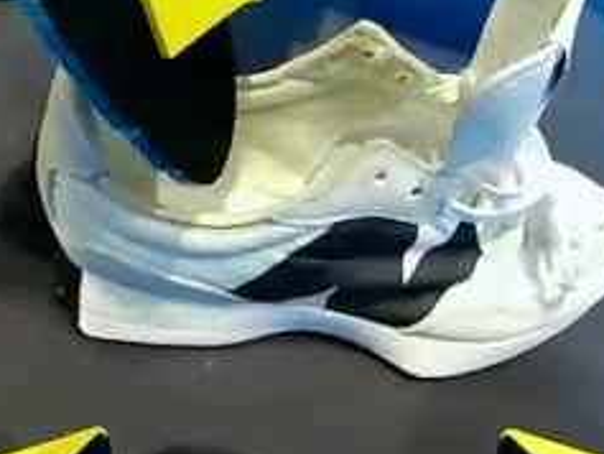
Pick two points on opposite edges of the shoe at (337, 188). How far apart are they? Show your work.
Real span: about 13.2 cm
Opposite edges: (305, 55), (379, 355)
Apparent span = sqrt((379 - 305)^2 + (355 - 55)^2) = 309 px
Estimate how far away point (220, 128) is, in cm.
17.8
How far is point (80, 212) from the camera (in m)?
0.176
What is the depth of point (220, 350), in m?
0.237
